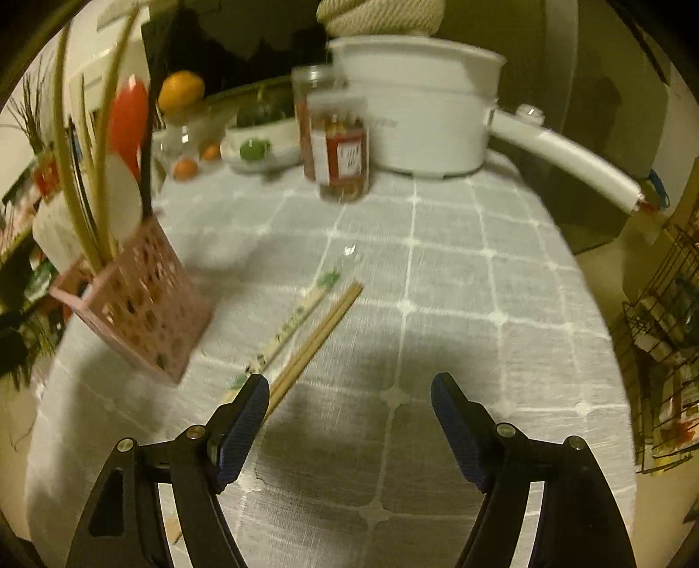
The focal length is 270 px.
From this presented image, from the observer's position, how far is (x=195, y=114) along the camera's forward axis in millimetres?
289

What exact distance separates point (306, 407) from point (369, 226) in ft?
0.57

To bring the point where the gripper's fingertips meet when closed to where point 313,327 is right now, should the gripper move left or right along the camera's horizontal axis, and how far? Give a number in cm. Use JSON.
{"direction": "left", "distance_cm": 2.7}

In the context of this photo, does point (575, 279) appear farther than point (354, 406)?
Yes

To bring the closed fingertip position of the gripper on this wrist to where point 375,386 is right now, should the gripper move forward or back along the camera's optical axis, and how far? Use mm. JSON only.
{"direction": "forward", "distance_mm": 30}

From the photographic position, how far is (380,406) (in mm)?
151

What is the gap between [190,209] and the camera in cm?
29.6

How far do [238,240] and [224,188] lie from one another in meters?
0.14

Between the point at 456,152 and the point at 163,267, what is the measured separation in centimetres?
31.7

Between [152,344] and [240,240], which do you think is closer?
[152,344]

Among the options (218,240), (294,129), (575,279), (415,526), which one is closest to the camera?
(415,526)

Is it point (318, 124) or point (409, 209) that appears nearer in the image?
point (318, 124)

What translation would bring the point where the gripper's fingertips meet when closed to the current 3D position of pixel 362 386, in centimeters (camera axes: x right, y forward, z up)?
(0.6, 3.0, -1.1)

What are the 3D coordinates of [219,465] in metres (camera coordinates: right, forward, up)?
(-0.039, 0.062, -0.046)

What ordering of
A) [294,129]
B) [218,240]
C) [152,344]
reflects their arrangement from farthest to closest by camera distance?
[294,129], [218,240], [152,344]

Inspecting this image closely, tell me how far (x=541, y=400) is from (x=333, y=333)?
153 millimetres

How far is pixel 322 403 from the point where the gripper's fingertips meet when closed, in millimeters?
37

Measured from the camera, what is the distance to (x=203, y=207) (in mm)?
294

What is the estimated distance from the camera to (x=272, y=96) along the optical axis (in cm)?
28.3

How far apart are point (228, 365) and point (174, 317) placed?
5.1 centimetres

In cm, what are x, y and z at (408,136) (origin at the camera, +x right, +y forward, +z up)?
(6.4, 25.1, 19.1)

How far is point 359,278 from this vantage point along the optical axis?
211 mm

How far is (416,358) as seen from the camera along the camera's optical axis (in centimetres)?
16.8

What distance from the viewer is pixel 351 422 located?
0.15 m

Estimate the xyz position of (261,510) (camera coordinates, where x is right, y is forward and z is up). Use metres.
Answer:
(-0.050, 0.113, -0.113)

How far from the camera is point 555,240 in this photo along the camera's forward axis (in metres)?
0.23

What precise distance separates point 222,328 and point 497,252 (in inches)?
9.66
